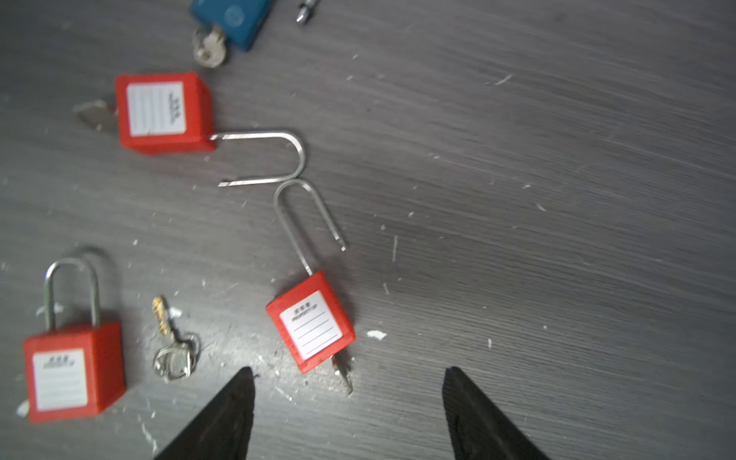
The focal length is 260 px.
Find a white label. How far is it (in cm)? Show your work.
Location: (59, 374)
Edges: (57, 350), (62, 409)
Size in the image = sqrt((62 - 57)**2 + (409 - 350)**2) = 59 px
Real size ~ 3.2 cm
Distance = focal length * real size / size in the image = 260 * 3.2 / 59 = 14.1 cm
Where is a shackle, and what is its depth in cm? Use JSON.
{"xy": [70, 261], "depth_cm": 16.1}
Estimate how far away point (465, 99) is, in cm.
18.3
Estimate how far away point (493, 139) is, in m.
0.184
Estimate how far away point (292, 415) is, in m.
0.175
